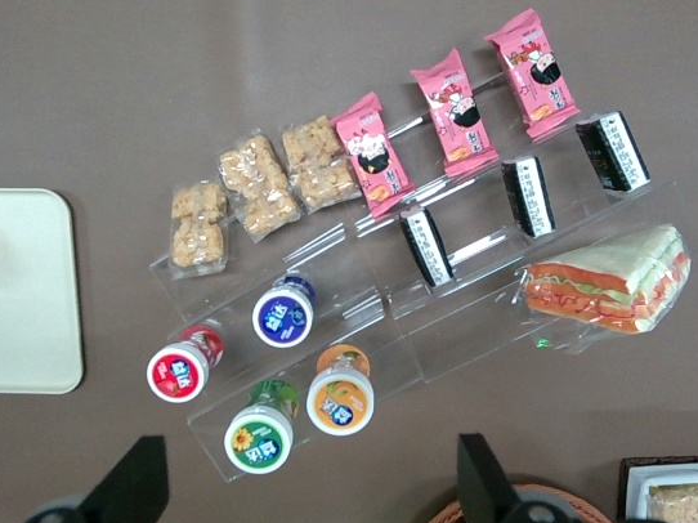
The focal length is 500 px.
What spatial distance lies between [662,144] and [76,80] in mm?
711

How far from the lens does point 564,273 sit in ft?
1.374

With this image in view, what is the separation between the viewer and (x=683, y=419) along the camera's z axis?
0.644 metres

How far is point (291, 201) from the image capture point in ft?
1.842

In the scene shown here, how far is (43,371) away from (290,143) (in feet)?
1.465

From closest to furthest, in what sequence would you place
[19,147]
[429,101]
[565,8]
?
[429,101] → [565,8] → [19,147]

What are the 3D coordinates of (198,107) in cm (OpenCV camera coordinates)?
(-18.1, -18.6, 60.0)

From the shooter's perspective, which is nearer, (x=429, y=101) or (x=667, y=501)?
(x=429, y=101)

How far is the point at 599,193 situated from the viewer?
23.43 inches

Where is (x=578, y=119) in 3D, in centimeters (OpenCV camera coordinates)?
(27.4, -17.0, 59.1)

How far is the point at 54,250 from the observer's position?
0.627 metres

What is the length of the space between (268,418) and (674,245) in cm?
37.9

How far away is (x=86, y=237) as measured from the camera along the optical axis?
0.626 metres

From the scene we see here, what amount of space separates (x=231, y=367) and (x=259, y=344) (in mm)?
50

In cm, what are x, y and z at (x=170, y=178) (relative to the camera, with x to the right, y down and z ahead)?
(-22.0, -10.3, 61.3)

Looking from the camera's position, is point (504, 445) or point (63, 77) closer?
point (63, 77)

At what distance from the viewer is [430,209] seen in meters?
0.606

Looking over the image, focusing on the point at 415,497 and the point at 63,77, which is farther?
the point at 415,497

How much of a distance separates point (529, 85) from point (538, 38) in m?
0.049

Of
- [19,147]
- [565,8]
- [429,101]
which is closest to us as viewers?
[429,101]

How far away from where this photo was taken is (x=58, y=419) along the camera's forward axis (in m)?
0.662

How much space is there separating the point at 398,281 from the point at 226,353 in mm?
242

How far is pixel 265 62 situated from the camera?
0.591 m
